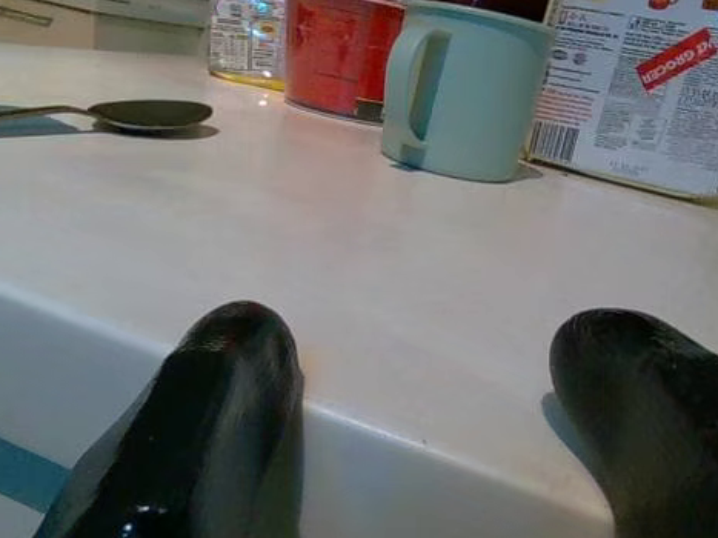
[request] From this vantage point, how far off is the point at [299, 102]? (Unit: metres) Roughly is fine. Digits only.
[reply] 0.47
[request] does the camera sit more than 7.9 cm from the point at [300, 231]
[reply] yes
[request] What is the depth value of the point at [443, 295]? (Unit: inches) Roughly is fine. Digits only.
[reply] 6
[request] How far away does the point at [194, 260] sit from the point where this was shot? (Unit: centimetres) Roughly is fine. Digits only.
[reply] 15
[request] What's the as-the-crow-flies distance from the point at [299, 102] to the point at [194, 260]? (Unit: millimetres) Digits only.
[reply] 344
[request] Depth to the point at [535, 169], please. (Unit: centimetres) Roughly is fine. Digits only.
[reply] 41
